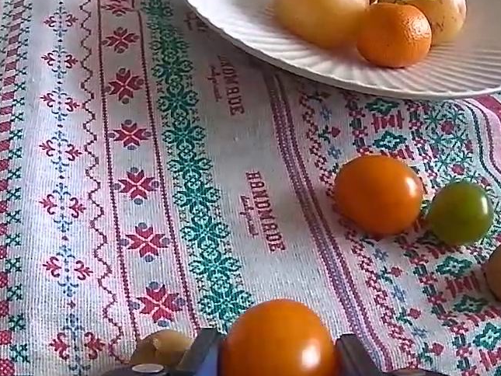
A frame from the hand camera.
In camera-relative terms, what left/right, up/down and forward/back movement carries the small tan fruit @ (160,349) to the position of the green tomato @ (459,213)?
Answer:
107 millimeters right, 40 millimeters up, 58 millimeters forward.
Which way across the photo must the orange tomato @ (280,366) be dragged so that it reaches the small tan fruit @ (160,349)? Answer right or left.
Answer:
Left.
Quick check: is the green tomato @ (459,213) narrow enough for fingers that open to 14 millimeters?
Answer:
No.
